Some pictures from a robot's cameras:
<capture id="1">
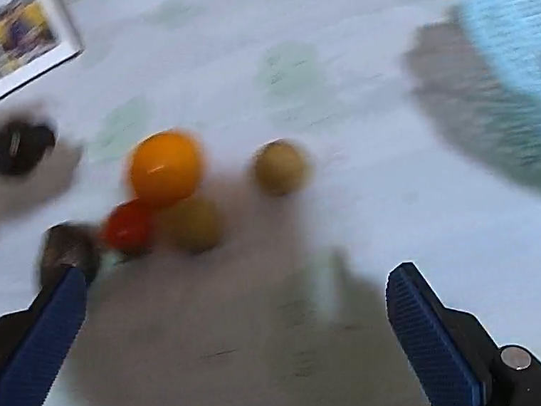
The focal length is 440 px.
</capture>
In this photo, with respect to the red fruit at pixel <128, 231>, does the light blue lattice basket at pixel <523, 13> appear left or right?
Right.
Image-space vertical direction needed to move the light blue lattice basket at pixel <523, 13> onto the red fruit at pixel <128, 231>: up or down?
Down.
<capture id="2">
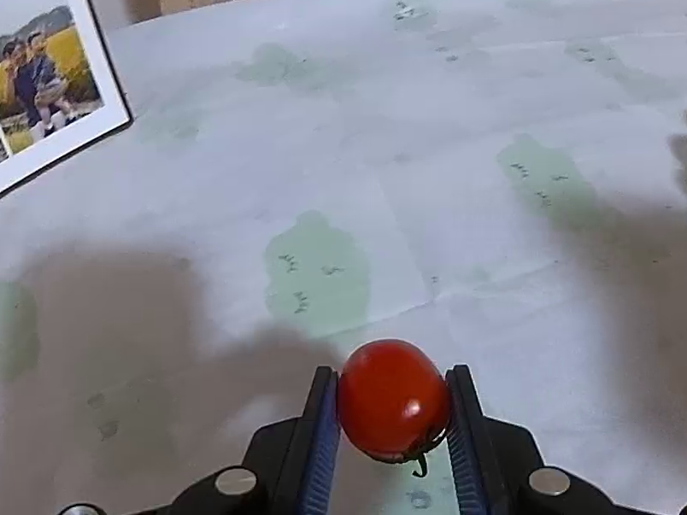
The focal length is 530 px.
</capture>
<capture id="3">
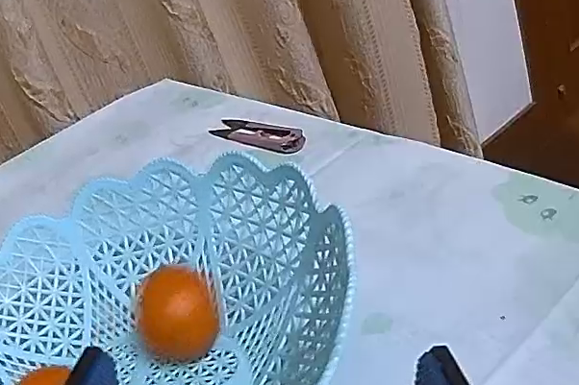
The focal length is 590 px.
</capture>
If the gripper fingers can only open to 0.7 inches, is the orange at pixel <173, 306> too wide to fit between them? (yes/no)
Yes.
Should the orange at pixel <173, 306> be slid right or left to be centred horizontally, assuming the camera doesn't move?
Right.
